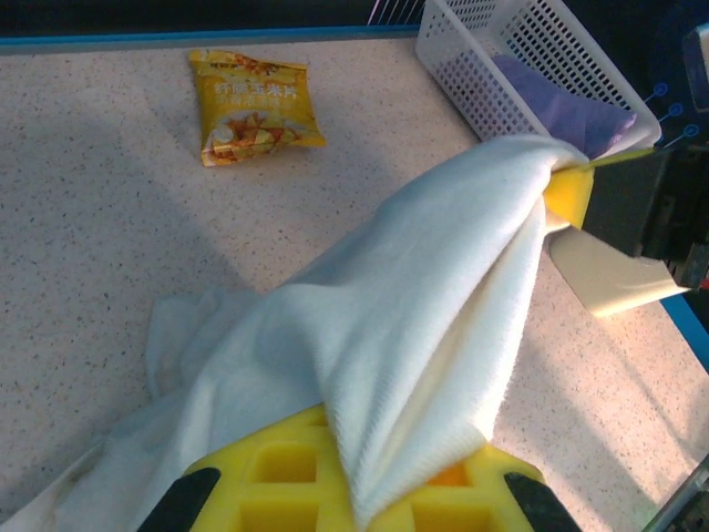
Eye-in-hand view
(1) How far is the purple cloth near column 565, row 105 from where the picture was taken?
a. 22.6 inches
b. 13.1 inches
Solution: a
(2) At what distance from the camera does the white basket near column 522, row 67 appear?
a. 13.5 inches
b. 25.0 inches
c. 7.3 inches
Solution: b
(3) What is the range offset of the spot at column 638, row 431 behind the spot at column 654, row 215?
a. 38.3 inches
b. 25.4 inches
c. 11.3 inches
d. 16.9 inches
Solution: c
(4) how far is the purple cloth near column 565, row 105 from the white basket near column 522, row 67 in real life
a. 2.8 inches
b. 4.1 inches
c. 6.2 inches
Solution: b
(5) Can you estimate how far the spot at column 562, row 282 is from the spot at column 271, row 214?
a. 10.1 inches
b. 23.1 inches
c. 15.3 inches
d. 6.7 inches
Solution: c
(6) Need to know the nearer one: the spot at column 7, row 325 or the spot at column 215, row 32.
a. the spot at column 215, row 32
b. the spot at column 7, row 325
Solution: b
(7) How much farther into the scene does the spot at column 562, row 282 lie than the spot at column 588, row 517?
a. 2.6 inches
b. 1.4 inches
c. 4.9 inches
d. 9.0 inches
Solution: c
(8) distance the spot at column 654, row 215 and the spot at column 638, row 431
a. 8.1 inches
b. 16.1 inches
c. 4.1 inches
Solution: b
